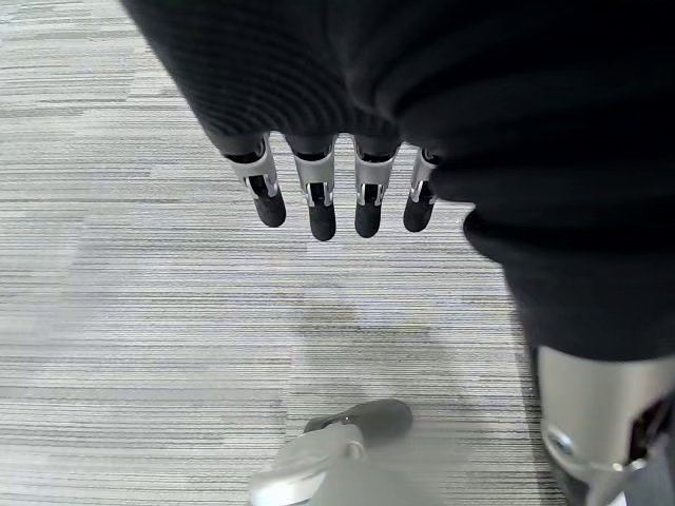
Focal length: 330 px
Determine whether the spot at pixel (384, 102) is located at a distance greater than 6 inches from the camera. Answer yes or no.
No

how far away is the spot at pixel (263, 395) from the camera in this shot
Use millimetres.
Around 545 millimetres

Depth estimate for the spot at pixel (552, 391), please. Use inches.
Around 3.7 inches

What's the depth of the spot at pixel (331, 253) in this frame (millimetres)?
Around 630 millimetres

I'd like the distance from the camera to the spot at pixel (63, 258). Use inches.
Around 24.2 inches

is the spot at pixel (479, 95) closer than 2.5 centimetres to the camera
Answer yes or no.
No

